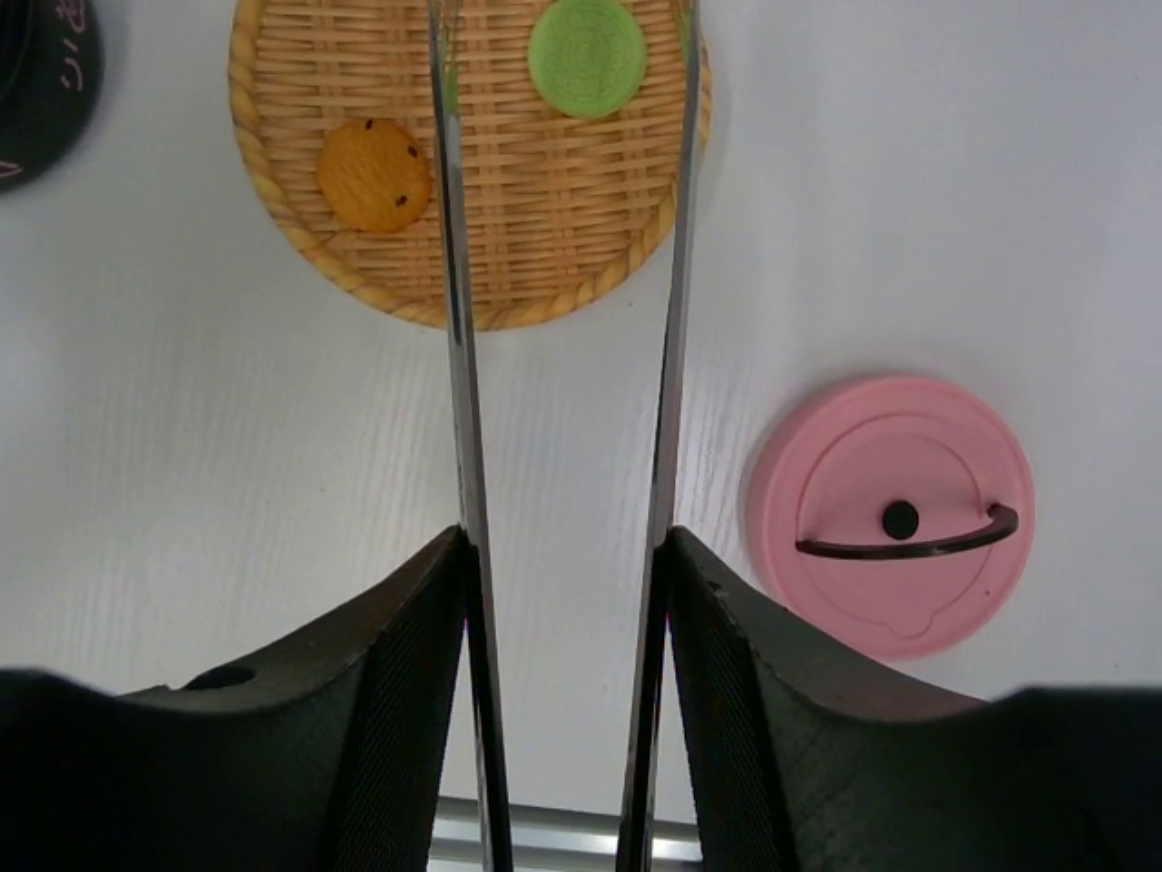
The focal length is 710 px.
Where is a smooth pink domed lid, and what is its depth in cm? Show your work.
Position in the image: (890, 498)
Edge pixels: (772, 437), (1014, 582)
Span in pixels = sqrt((1014 - 772)^2 + (582 - 437)^2) = 282 px
Real span: about 12.2 cm
Distance = focal length * real span / span in pixels = 710 * 12.2 / 282 = 30.7 cm
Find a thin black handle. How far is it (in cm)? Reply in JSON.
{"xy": [1006, 522], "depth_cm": 27.0}
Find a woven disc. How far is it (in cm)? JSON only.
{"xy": [571, 198], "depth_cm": 27.8}
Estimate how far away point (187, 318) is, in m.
0.281
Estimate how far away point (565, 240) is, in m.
0.276
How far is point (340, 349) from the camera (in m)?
0.287
